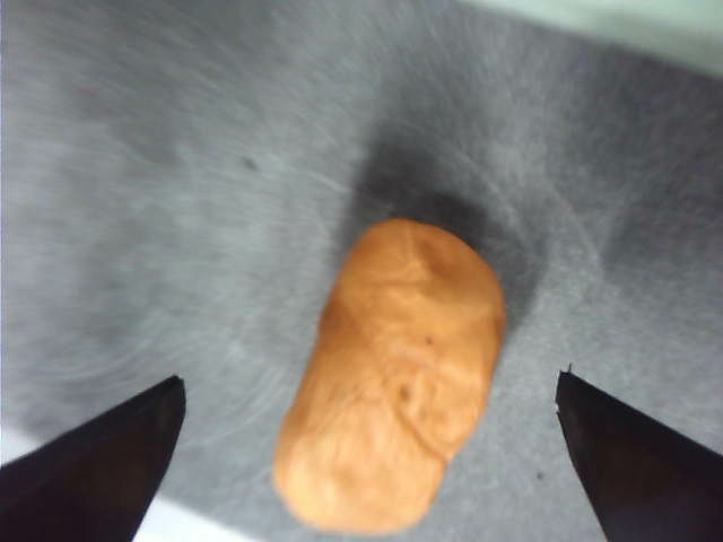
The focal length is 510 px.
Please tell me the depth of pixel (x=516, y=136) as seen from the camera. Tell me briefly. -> About 16.0 cm from the camera.
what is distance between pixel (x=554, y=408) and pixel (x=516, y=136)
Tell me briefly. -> 9.1 cm or so.
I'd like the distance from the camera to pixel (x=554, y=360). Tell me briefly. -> 17.0 cm.
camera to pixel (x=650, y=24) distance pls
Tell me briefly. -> 14.6 cm from the camera.
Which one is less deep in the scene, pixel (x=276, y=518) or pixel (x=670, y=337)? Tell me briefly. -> Pixel (x=670, y=337).
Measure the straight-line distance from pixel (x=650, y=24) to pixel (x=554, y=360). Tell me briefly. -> Around 10.5 cm, point to point.
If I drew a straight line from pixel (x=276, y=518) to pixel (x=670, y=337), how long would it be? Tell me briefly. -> They're about 15.9 cm apart.
